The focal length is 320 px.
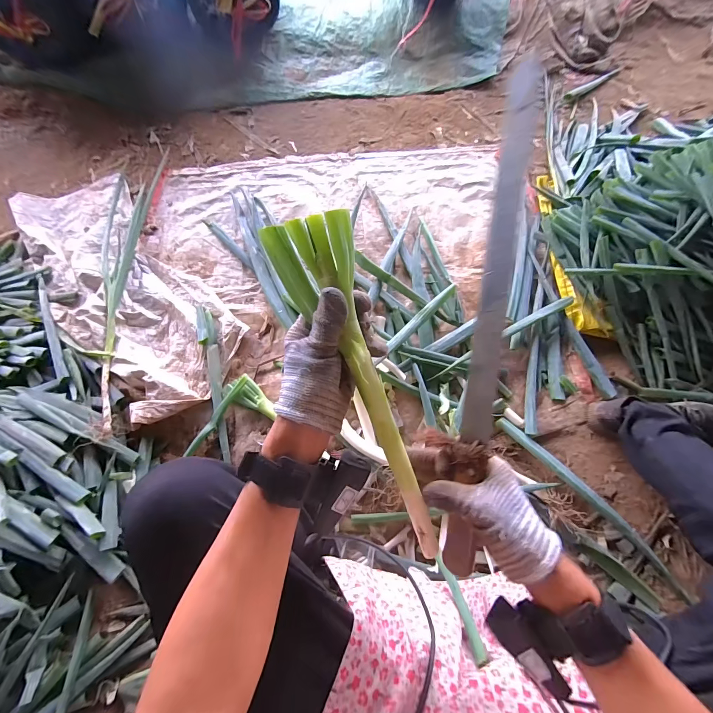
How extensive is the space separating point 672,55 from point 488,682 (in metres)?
2.161

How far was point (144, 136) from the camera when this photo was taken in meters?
1.106

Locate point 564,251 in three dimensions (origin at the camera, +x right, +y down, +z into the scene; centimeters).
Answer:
(55.1, -27.9, 85.3)

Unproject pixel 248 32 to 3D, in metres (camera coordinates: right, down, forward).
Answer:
(-0.356, -1.062, 1.059)

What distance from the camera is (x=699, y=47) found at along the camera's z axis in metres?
1.315

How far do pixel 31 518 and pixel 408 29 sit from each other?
6.045ft

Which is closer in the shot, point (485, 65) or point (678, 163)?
point (678, 163)

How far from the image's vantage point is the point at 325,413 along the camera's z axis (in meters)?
0.265

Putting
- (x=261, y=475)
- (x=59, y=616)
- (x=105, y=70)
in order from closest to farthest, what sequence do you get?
(x=261, y=475), (x=59, y=616), (x=105, y=70)

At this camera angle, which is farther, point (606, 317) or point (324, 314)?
point (606, 317)

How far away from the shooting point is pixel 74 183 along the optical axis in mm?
1041

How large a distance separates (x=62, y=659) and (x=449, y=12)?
2.102 m

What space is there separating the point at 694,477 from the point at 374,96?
1.374 m

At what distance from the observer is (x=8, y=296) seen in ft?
2.800

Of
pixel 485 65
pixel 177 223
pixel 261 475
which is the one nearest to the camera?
pixel 261 475

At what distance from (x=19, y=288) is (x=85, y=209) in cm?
30.5

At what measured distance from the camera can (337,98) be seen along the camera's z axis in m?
1.147

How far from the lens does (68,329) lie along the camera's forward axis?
2.608 feet

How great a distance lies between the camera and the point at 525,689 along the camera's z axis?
323 mm

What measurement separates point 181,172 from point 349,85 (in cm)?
67.9

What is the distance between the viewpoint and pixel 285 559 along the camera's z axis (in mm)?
261

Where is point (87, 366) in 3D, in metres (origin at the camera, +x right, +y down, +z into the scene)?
(-0.641, 0.025, 0.768)

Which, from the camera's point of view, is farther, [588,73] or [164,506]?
[588,73]
